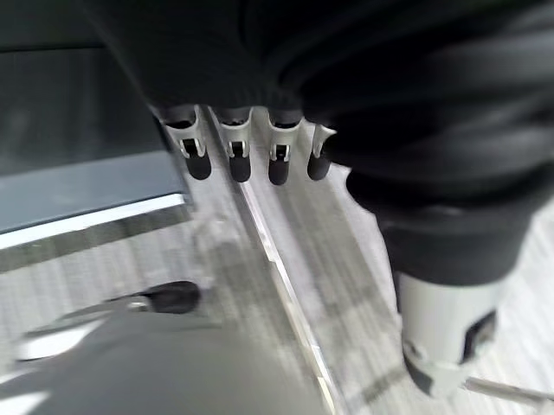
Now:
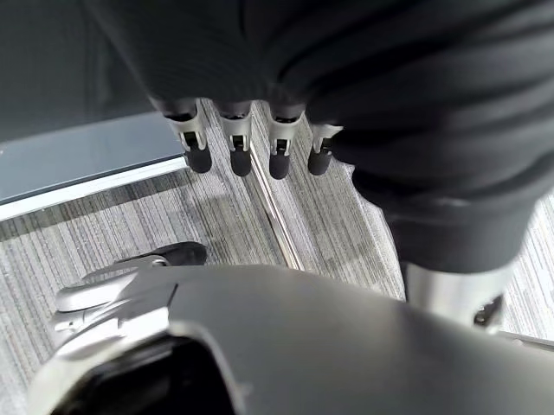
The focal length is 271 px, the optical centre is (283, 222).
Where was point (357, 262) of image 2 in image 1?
[363, 307]
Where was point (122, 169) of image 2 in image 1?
[117, 203]
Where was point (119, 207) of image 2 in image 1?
[114, 243]
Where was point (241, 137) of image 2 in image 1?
moved
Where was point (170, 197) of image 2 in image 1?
[167, 235]
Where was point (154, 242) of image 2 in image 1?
[146, 281]
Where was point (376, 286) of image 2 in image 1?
[385, 335]
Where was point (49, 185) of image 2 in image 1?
[42, 219]
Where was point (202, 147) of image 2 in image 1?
moved
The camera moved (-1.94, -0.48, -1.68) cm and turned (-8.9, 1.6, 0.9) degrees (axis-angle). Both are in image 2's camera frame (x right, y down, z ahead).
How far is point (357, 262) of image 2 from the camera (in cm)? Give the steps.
Same point in image 1: (363, 307)
Lens distortion: small
With the camera's turn undone = (363, 307) rotated by (8.9, -1.6, -0.9) degrees = (353, 261)
Parallax in x = 353 − 357 = -4 px, too small to triangulate
Estimated depth ≈ 70.7 cm
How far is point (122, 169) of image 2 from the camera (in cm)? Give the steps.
Same point in image 1: (117, 203)
Lens distortion: small
With the camera's turn undone = (117, 203) rotated by (8.9, -1.6, -0.9) degrees = (102, 162)
Parallax in x = 102 − 122 = -20 px
Pixels from centre = 102 − 283 = -181 px
Depth = (focal length × move right − pixels from centre × move ahead) / parallax = (271 × (-1.94) − (-181) × (-1.68)) / (-20) = (-525.74 − 304.08) / (-20) = -829.82 / (-20) = 41.5 cm
